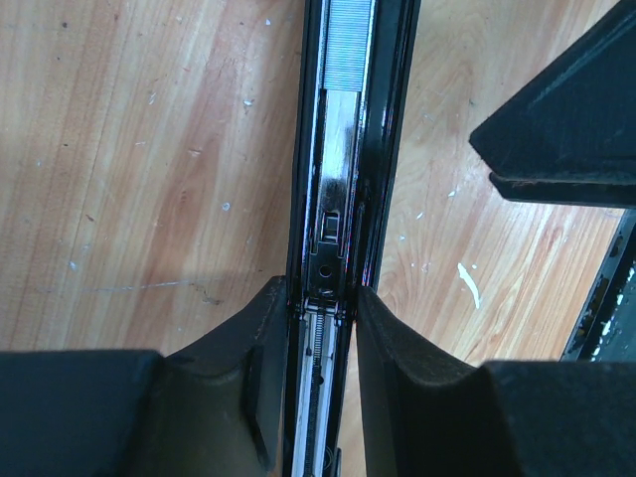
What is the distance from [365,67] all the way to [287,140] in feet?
0.158

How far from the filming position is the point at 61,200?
128 mm

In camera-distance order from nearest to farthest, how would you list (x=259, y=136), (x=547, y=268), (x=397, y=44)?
(x=397, y=44)
(x=259, y=136)
(x=547, y=268)

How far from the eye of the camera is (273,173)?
0.509 feet

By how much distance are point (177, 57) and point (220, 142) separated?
3.1 cm

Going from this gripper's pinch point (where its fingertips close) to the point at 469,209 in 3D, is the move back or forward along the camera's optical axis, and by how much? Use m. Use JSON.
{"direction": "forward", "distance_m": 0.052}

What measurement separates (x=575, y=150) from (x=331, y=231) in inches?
2.88

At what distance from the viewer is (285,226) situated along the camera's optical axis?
16.3 cm

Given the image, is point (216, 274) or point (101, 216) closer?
point (101, 216)

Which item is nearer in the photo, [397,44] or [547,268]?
[397,44]

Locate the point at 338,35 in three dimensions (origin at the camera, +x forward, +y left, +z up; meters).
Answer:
(0.115, -0.004, 0.062)

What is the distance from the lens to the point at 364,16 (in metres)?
0.113

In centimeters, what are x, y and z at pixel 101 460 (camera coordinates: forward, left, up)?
(3.0, 1.7, -1.7)

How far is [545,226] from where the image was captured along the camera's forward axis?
0.749 feet

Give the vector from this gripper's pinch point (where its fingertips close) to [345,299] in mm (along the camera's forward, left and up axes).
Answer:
(-14, -8, -1)

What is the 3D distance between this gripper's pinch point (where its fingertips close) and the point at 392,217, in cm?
5.6

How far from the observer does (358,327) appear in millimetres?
117

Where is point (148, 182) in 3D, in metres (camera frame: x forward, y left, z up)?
(0.138, 0.062, 0.021)

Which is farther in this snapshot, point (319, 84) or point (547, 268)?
point (547, 268)

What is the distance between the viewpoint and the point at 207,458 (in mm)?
55

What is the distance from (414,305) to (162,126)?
0.144 meters

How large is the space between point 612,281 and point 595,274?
0.088 ft

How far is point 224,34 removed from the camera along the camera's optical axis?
0.136 m

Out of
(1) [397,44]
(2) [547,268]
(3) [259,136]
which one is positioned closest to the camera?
(1) [397,44]

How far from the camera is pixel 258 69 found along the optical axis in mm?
143

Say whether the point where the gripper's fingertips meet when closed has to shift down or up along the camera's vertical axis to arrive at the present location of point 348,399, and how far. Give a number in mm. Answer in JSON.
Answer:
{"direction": "down", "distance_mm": 63}

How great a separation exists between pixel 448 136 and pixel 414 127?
2.0 centimetres
